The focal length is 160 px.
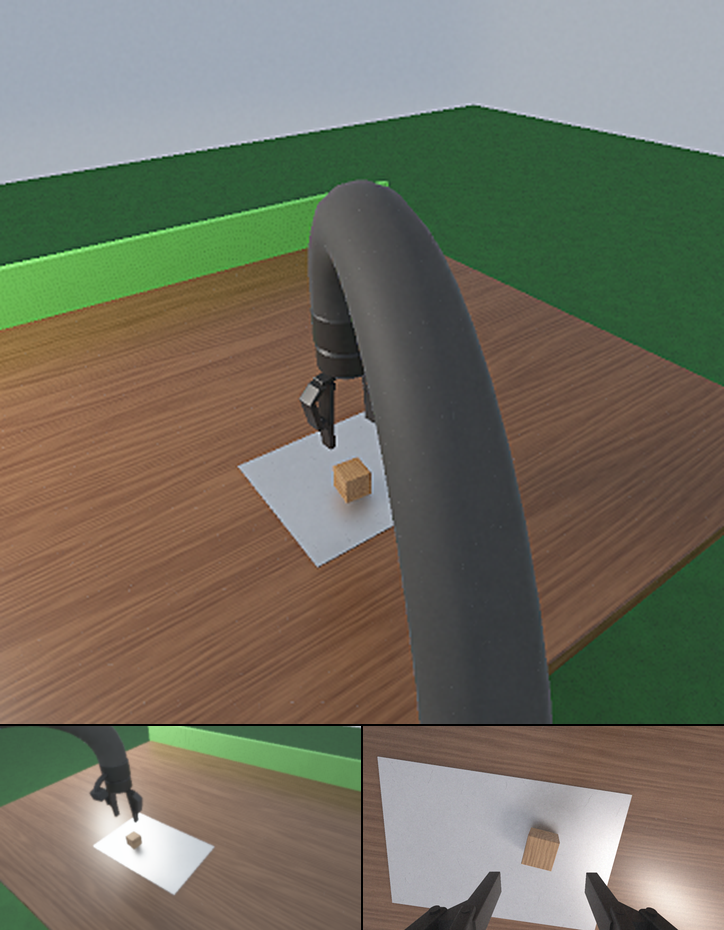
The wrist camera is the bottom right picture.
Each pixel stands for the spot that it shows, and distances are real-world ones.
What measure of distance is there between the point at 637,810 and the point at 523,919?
9.11 inches

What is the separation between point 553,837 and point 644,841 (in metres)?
0.13

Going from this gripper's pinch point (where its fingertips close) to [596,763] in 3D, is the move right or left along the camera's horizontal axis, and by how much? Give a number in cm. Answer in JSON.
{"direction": "right", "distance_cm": 6.5}

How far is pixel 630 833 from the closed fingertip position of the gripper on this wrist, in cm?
15.8

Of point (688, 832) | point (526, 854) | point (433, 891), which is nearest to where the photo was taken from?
point (526, 854)

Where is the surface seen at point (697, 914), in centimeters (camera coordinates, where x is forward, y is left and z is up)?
(24.8, -23.4, -13.2)

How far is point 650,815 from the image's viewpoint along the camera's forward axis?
0.698 ft

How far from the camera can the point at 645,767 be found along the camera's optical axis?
0.20 metres

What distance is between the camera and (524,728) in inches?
7.55

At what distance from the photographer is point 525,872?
0.772 feet

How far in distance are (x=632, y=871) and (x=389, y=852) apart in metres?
0.35

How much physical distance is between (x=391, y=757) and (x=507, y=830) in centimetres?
17.0

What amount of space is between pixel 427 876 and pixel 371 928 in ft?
0.50

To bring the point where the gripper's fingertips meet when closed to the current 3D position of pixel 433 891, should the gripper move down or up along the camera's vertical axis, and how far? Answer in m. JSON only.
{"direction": "down", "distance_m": 0.056}

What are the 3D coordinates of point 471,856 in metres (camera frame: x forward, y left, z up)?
(0.231, 0.102, -0.040)

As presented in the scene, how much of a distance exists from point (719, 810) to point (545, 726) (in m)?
0.24

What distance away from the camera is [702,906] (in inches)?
9.61

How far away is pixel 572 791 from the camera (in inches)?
8.08

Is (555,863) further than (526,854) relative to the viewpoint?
Yes

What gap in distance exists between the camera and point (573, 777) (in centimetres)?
20.4

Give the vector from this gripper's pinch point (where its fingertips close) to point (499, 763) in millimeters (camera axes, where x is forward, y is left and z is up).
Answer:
(82, 54, 120)

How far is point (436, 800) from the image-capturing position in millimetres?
213

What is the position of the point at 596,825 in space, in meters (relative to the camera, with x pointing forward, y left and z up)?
(0.215, -0.071, 0.004)

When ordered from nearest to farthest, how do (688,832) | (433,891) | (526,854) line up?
(526,854), (688,832), (433,891)

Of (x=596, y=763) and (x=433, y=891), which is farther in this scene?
(x=433, y=891)

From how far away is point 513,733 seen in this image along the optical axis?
0.634 feet

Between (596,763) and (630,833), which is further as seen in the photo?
(630,833)
